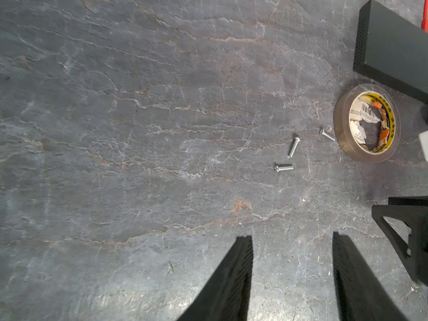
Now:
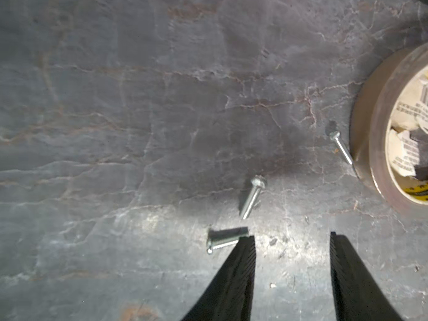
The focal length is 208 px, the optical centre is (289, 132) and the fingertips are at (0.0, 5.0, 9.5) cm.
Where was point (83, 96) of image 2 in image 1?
[233, 98]
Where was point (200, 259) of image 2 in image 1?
[270, 178]
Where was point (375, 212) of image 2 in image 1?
[350, 165]
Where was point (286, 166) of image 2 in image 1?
[307, 136]
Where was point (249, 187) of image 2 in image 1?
[293, 141]
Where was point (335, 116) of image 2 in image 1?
[327, 115]
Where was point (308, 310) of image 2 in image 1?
[322, 219]
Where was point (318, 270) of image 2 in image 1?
[325, 194]
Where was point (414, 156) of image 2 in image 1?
[363, 133]
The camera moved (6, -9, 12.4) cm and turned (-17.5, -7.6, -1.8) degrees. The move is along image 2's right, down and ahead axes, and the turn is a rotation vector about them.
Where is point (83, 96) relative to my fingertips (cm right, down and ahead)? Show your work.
Match in image 1: (233, 98)
Lens distortion: small
With the camera's turn undone = (233, 98) rotated by (17.5, 7.6, 1.8) degrees = (260, 27)
Disparity in x = 260 - 83 = 177 px
Pixels from centre = 260 - 289 = -29 px
Depth = (focal length * move right - pixels from centre * move ahead) / disparity = (208 * 6 - (-29) * 12.4) / 177 = (1248 - (-359.6)) / 177 = 1607.6 / 177 = 9.1 cm
Right of the camera = (x - centre x) * depth / focal length = (83 - 289) * 9.1 / 208 = -9.0 cm
Down from the camera = (y - centre y) * depth / focal length = (96 - 132) * 9.1 / 208 = -1.6 cm
Offset = (right, down, depth) - fingertips = (-9.0, -1.6, 9.1) - (0.0, 5.0, 9.5) = (-9.0, -6.6, -0.4) cm
Between the fingers? no
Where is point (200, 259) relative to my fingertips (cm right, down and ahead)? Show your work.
Match in image 1: (270, 178)
Lens distortion: small
With the camera's turn undone = (270, 178) rotated by (17.5, 7.6, 1.8) degrees = (298, 113)
Disparity in y = 113 - 259 = -146 px
Pixels from centre = 113 - 132 = -19 px
Depth = (focal length * move down - pixels from centre * move ahead) / disparity = (208 * (-9) - (-19) * 12.4) / (-146) = (-1872 - (-235.6)) / (-146) = -1636.4 / (-146) = 11.2 cm
Right of the camera ≈ -4.8 cm
Down from the camera ≈ 6.4 cm
Offset = (right, down, depth) - fingertips = (-4.8, 6.4, 11.2) - (0.0, 5.0, 9.5) = (-4.8, 1.4, 1.7) cm
Between the fingers? no
